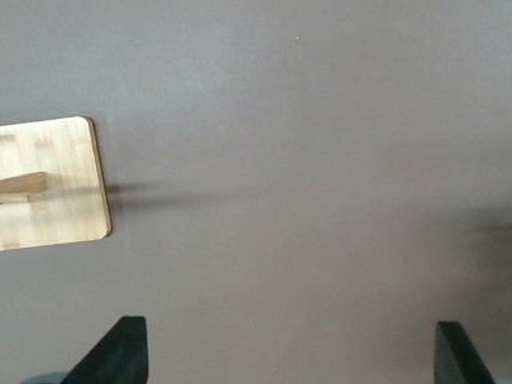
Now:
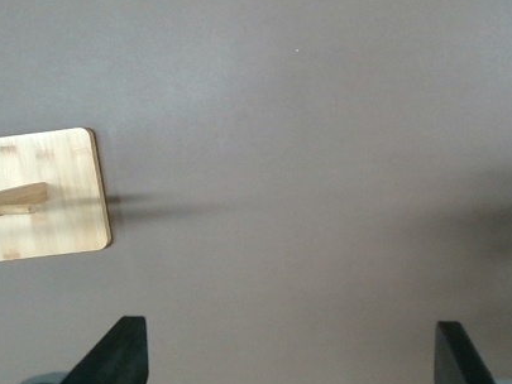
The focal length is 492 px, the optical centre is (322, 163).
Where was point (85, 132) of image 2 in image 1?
[84, 120]
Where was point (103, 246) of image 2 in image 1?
[102, 236]
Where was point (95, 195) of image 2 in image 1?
[94, 184]
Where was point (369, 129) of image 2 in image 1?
[370, 117]
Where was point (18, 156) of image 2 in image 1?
[17, 144]
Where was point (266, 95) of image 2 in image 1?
[266, 83]
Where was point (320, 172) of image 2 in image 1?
[321, 161]
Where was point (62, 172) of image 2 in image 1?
[61, 161]
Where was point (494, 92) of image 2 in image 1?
[497, 80]
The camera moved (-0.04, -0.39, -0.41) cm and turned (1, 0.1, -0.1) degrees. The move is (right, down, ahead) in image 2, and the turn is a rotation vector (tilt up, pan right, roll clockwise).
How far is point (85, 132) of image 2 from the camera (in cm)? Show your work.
In image 1: (84, 120)
Lens distortion: small
With the camera's turn undone = (84, 120) rotated by (-1, -0.1, 0.1) degrees = (83, 128)
Parallax in y = 128 - 132 = -4 px, too small to triangulate
Depth by eye: about 61.8 cm
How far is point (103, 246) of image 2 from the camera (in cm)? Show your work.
In image 1: (102, 236)
Lens distortion: small
With the camera's turn undone = (102, 236) rotated by (-1, -0.1, 0.1) degrees = (100, 244)
Parallax in x = 100 - 103 = -3 px, too small to triangulate
Depth by eye: about 63.4 cm
